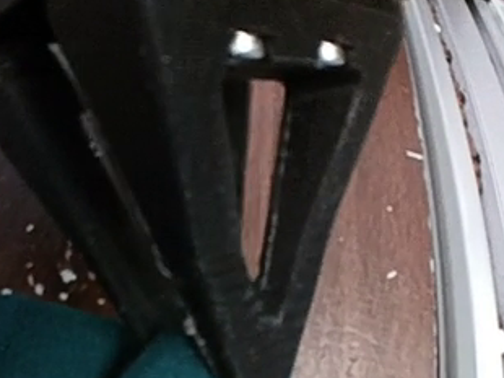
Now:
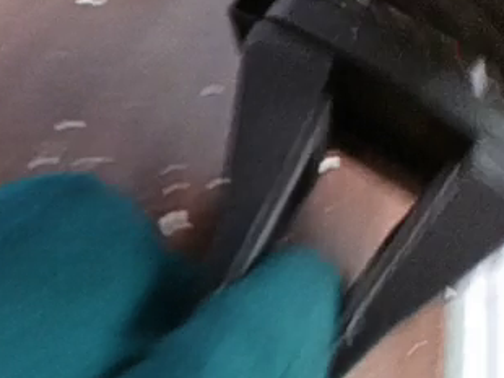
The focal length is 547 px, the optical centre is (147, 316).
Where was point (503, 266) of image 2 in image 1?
[488, 116]
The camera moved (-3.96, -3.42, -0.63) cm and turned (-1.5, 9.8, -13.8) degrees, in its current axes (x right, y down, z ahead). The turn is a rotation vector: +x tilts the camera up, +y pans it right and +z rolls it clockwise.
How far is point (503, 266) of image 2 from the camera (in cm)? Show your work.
In image 1: (488, 116)
Lens distortion: too large to triangulate
Depth by eye ≈ 22.0 cm
